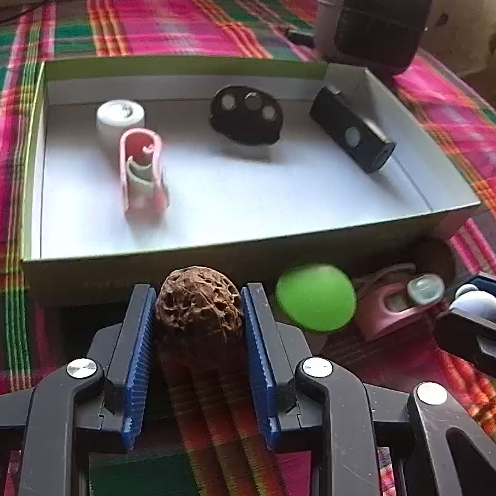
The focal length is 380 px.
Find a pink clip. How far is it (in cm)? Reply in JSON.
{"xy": [140, 149], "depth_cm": 19.8}
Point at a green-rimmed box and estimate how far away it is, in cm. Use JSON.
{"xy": [247, 214], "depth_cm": 19.7}
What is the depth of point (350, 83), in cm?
28.0
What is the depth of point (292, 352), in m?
0.086
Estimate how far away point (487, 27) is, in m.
0.590
